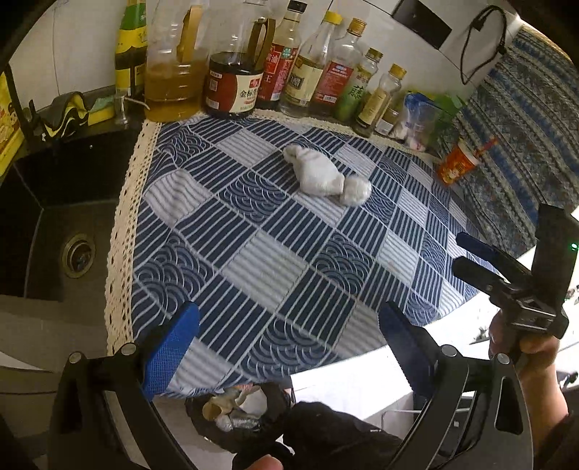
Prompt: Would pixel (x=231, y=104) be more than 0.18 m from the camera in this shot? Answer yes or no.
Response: Yes

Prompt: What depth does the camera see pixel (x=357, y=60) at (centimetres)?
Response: 34.1 cm

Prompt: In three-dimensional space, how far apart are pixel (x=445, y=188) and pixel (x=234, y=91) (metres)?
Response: 0.583 m

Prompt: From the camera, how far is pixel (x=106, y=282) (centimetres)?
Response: 18.0 cm

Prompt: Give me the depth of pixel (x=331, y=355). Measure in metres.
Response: 0.223 m

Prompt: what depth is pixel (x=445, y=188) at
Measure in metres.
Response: 0.514 m

